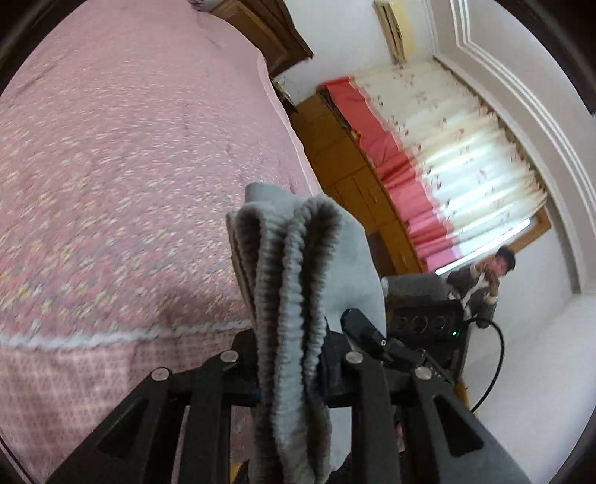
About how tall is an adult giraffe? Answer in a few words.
About 4.5 to 5.5 metres
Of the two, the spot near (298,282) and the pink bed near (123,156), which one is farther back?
the pink bed
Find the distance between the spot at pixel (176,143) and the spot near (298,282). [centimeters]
34.1 cm
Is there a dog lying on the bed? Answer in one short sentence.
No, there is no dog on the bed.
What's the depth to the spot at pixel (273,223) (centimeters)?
8.4 cm
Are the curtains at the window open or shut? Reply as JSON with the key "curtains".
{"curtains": "shut"}
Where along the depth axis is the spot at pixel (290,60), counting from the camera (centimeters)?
163.8 cm
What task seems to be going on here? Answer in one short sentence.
A gripper is handling a piece of grey fabric beside a bed.
